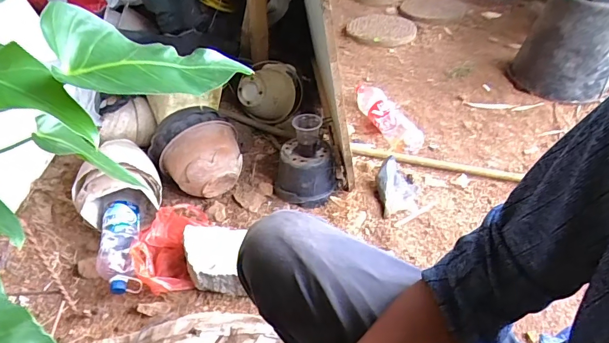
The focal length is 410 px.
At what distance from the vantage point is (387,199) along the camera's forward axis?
3.524 feet

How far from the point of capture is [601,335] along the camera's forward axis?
10.87 inches

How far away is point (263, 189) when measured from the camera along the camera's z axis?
45.15 inches

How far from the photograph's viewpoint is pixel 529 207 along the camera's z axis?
1.049 ft

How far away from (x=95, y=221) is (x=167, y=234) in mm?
168

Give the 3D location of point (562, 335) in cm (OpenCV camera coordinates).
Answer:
(29.0, 18.5, 46.6)

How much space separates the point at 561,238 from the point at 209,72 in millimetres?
351

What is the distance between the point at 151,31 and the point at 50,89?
1318 mm

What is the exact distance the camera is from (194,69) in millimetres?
434

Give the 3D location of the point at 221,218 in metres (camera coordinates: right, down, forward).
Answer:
(-0.217, 0.121, 1.081)

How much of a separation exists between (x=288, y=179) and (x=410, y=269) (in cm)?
63.9

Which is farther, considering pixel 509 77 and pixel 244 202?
pixel 509 77

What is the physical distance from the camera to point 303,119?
1021mm

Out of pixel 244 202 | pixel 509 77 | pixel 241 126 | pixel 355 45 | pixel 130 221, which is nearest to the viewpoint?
pixel 130 221

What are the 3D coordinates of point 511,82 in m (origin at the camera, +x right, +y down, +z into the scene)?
(0.731, -0.313, 1.465)

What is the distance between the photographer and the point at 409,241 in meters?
1.026

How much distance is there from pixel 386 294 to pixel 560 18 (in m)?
1.252

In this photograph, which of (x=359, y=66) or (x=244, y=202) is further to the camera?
(x=359, y=66)

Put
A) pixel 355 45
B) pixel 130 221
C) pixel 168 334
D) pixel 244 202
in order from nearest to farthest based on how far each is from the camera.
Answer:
pixel 168 334 < pixel 130 221 < pixel 244 202 < pixel 355 45

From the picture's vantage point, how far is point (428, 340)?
1.260 feet

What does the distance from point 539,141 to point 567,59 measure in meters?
0.292

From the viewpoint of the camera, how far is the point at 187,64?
17.04 inches

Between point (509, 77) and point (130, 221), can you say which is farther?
point (509, 77)
